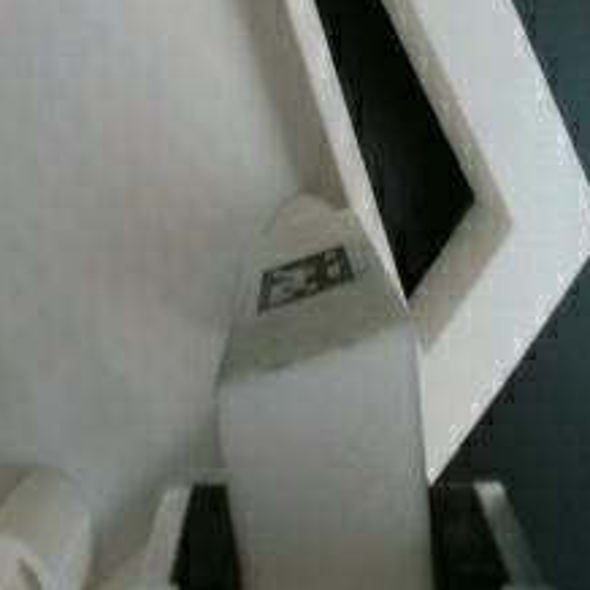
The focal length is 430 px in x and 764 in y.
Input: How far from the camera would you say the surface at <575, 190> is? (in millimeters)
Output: 119 mm.
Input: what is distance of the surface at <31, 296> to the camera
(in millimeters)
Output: 153 mm.
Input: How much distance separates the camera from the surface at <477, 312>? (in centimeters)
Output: 12.5 cm.
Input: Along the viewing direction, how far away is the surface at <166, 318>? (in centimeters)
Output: 15.3 cm.
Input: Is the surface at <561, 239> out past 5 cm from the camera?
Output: Yep.
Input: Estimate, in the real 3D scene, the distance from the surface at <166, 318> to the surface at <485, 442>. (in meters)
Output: 0.121 m.
